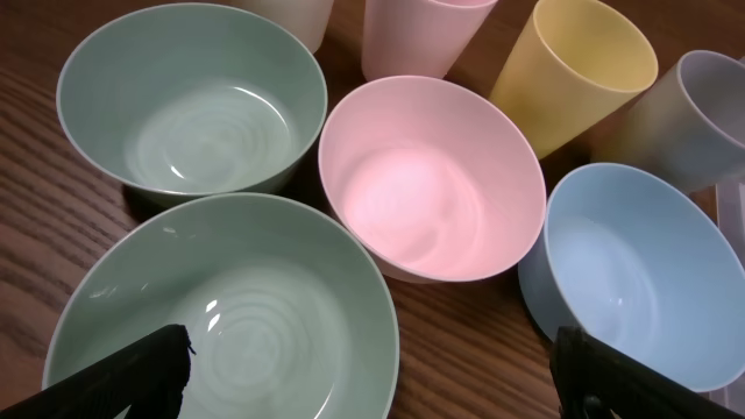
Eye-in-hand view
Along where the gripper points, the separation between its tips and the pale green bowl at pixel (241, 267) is 9 centimeters.
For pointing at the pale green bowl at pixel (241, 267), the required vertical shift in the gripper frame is down.
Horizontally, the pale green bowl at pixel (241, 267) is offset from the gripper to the left.
